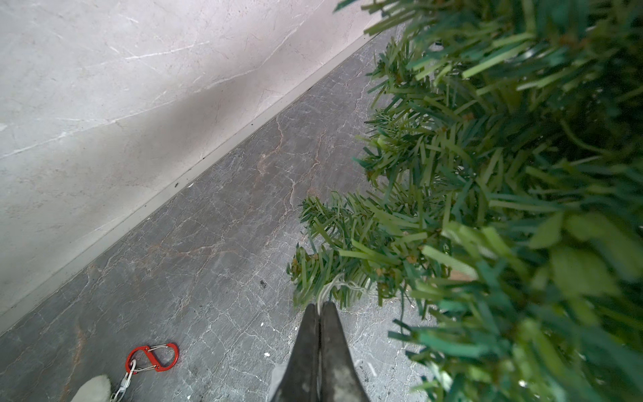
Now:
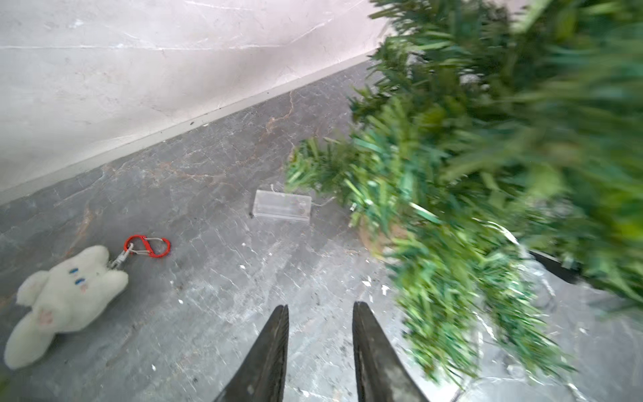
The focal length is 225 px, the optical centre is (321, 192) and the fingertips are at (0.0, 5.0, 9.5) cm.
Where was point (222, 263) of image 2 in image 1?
[242, 355]
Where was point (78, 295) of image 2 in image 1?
out of view
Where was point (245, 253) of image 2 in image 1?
[267, 336]
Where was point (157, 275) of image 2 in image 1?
[171, 393]
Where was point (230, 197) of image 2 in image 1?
[235, 268]
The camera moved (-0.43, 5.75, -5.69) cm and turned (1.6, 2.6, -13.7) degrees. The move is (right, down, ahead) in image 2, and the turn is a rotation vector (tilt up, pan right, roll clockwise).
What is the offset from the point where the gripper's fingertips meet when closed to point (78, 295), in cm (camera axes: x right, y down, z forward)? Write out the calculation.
In image 1: out of view, so can't triangulate
Estimated depth ≈ 21.5 cm
Right of the camera ≈ -23.2 cm
Down from the camera ≈ 9.3 cm
From the fingertips = (right, down, depth) − fingertips = (-23.2, 9.3, 21.5) − (0.0, 5.0, 9.5) = (-23.2, 4.3, 12.0) cm
Between the fingers? no
